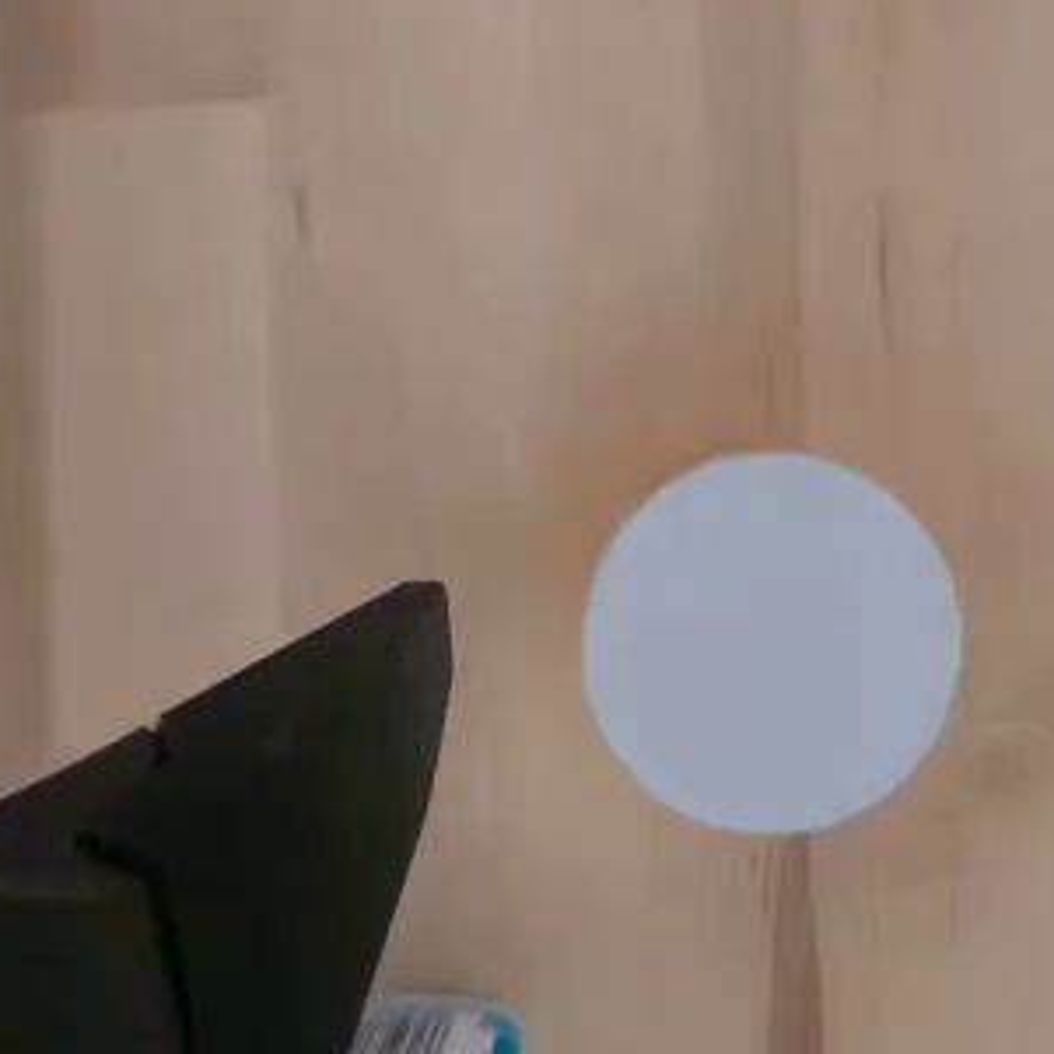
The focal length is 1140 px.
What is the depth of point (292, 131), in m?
0.196
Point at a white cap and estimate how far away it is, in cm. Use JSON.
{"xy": [775, 600], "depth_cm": 13.3}
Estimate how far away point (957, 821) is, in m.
0.201
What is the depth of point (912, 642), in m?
0.133
